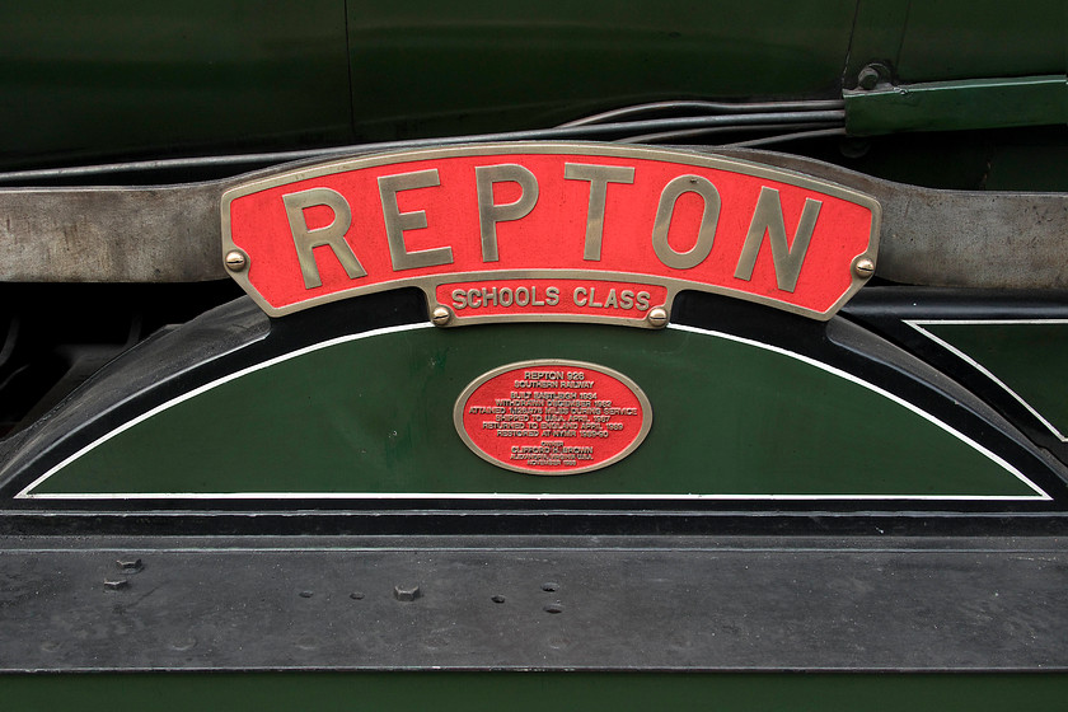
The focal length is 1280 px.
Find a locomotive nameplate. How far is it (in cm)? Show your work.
Location: (547, 230)
Opposite edges: (226, 230), (877, 230)
Apparent size = 877 - 226 = 651 px
True size: about 82.5 cm
Depth = focal length * true size / apparent size = 1280 * 82.5 / 651 = 162.2 cm
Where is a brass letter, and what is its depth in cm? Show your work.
Location: (777, 239)
Opposite edges: (777, 191), (778, 286)
Apparent size = sqrt((778 - 777)^2 + (286 - 191)^2) = 95 px
True size: about 12.1 cm
Depth = focal length * true size / apparent size = 1280 * 12.1 / 95 = 163.0 cm
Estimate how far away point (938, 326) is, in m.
1.796
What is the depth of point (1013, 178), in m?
1.866
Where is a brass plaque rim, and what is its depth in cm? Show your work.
Location: (539, 364)
Opposite edges: (453, 412), (651, 415)
Apparent size = sqrt((651 - 453)^2 + (415 - 412)^2) = 198 px
True size: about 26.4 cm
Depth = focal length * true size / apparent size = 1280 * 26.4 / 198 = 170.7 cm
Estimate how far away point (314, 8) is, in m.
1.783
